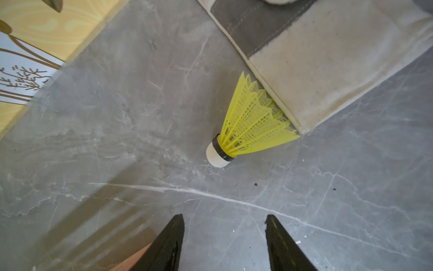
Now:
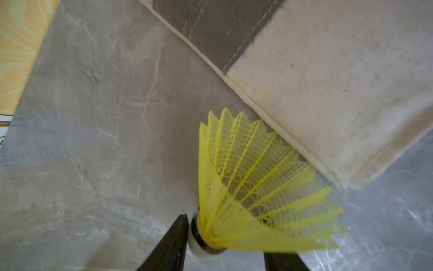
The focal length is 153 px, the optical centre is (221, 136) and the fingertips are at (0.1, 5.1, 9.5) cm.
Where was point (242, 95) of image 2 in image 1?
[255, 72]
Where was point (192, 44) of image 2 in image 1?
[231, 37]
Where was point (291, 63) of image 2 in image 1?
[286, 60]
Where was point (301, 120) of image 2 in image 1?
[286, 91]
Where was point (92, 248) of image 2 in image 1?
[118, 168]
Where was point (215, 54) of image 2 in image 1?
[244, 46]
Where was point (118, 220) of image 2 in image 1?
[147, 147]
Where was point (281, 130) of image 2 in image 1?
[274, 95]
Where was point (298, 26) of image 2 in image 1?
[293, 41]
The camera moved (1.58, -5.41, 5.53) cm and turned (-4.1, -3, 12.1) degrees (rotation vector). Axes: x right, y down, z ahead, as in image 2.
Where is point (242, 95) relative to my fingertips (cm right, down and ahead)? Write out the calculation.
Same point in image 1: (255, 72)
Lens distortion: small, but non-square pixels can throw off triangulation
Depth ≈ 9.5 cm
Right of the camera = (x - centre x) * depth / focal length = (242 - 221) * 9.5 / 153 = 1.3 cm
Down from the camera = (y - centre y) * depth / focal length = (95 - 136) * 9.5 / 153 = -2.5 cm
Offset = (right, down, depth) - fingertips = (1.3, -2.5, 9.5) - (0.1, 5.1, 9.5) = (1.2, -7.6, 0.0) cm
Is that point where the fingertips would close? no
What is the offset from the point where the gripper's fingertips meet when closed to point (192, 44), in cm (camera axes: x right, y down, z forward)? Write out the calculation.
Same point in image 1: (231, 37)
Lens distortion: small, but non-square pixels can throw off triangulation
Depth ≈ 10.3 cm
Right of the camera ≈ -2.0 cm
Down from the camera ≈ -5.8 cm
Offset = (right, down, depth) - fingertips = (-2.0, -5.8, 10.3) - (0.1, 5.1, 9.5) = (-2.1, -10.9, 0.8) cm
Is that point where the fingertips would close? no
